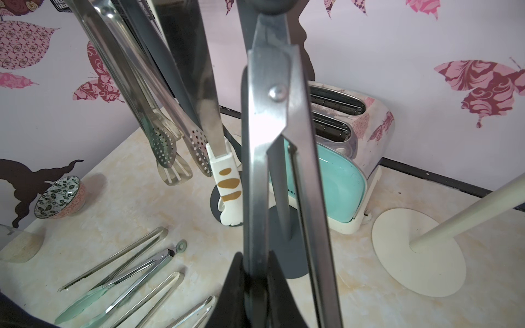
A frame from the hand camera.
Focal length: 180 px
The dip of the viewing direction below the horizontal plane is 54 deg.
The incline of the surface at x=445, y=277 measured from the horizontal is 2 deg.
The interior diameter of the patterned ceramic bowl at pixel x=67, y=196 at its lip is 11 centimeters.
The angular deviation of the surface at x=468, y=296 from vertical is 90 deg.
